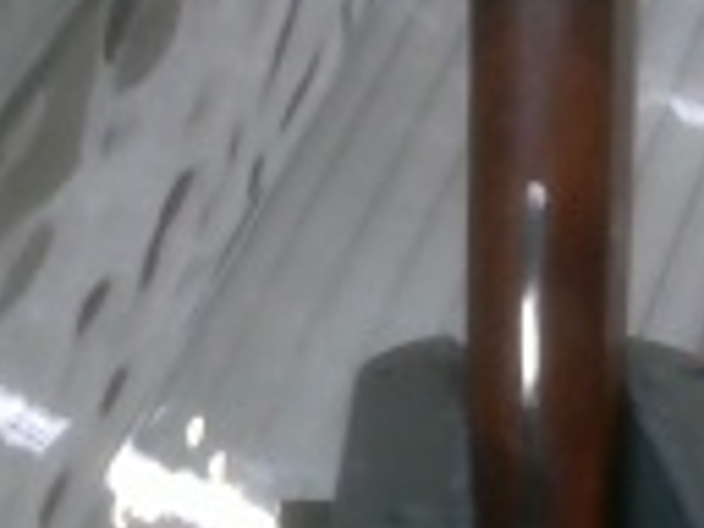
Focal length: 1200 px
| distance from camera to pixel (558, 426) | 8.7 centimeters |
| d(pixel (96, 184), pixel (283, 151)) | 3.4 centimeters |
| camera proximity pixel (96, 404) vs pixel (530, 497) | Pixel (530, 497) |
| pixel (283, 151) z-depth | 21.8 centimeters |
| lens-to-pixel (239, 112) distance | 22.2 centimeters |
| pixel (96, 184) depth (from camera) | 21.7 centimeters |
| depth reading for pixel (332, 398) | 19.6 centimeters |
